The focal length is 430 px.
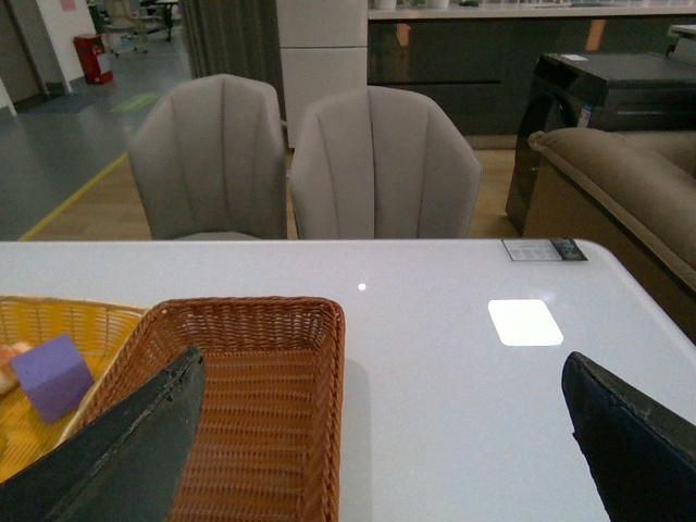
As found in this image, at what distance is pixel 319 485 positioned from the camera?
362 mm

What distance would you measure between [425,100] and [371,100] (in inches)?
5.09

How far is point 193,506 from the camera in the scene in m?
0.38

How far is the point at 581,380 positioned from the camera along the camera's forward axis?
92 millimetres

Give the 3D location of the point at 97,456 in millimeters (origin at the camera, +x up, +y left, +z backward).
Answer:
(-29, 38, -66)

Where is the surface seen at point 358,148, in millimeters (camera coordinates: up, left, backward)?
(280, -24, -1029)

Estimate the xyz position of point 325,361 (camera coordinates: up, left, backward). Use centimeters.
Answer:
(-11.1, 2.6, -50.7)

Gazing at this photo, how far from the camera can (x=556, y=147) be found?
58.76 inches

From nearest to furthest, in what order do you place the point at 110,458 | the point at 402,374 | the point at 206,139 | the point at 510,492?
the point at 110,458, the point at 510,492, the point at 402,374, the point at 206,139

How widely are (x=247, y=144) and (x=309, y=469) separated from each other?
94.9cm

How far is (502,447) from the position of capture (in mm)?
460

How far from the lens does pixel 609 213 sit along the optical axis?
1.25 m

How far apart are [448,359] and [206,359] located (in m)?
0.31

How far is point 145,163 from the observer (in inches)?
47.48

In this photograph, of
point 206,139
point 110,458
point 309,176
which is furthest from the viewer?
point 206,139

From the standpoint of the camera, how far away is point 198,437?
0.44 meters

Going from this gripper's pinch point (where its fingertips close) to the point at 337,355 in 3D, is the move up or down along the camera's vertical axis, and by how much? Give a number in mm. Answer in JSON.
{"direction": "down", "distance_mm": 72}

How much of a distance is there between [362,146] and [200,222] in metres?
0.60

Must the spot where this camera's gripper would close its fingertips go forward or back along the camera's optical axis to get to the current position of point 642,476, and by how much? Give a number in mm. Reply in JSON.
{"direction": "back", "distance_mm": 25}

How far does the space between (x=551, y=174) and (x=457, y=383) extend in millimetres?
1345

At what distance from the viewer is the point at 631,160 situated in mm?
1209

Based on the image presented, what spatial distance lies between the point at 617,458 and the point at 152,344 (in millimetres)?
519

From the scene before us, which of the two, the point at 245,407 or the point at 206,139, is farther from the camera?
the point at 206,139

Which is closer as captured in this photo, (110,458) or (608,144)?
(110,458)

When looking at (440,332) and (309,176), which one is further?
(309,176)

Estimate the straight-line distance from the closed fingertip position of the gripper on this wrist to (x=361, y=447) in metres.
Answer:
0.39

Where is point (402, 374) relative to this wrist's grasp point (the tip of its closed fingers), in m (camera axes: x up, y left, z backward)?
(-0.111, -0.060, -0.435)
